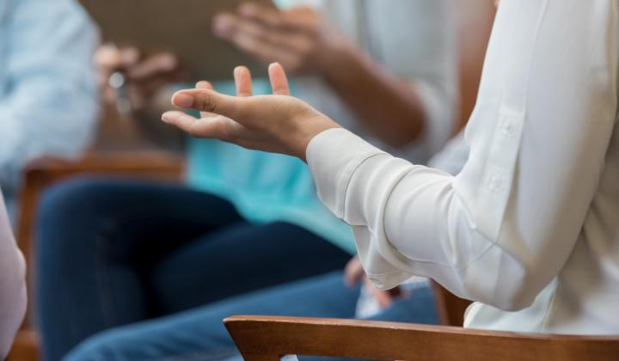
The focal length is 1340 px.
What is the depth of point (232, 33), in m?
1.700
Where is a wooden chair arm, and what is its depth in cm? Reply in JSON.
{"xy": [88, 167], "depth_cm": 200.0}
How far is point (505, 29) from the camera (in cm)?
111.1
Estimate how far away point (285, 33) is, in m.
1.760
